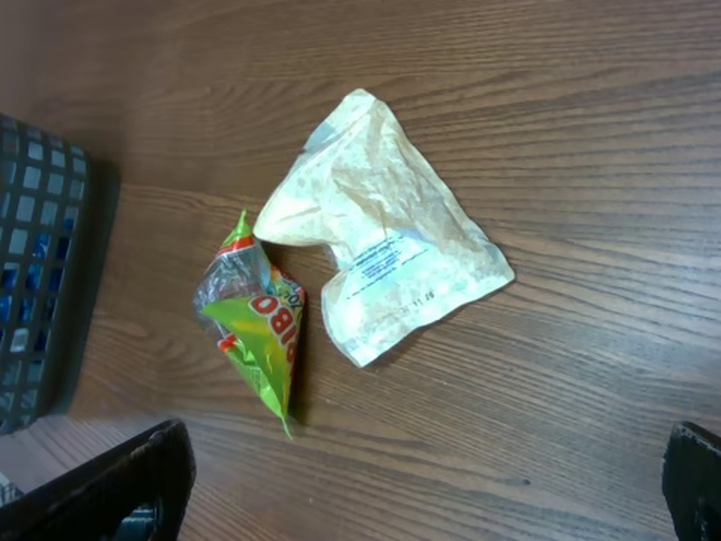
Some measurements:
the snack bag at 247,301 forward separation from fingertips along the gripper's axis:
27 cm.
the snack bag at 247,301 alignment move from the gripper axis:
14 cm left, 11 cm down.
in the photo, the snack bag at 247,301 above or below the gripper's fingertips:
Above.
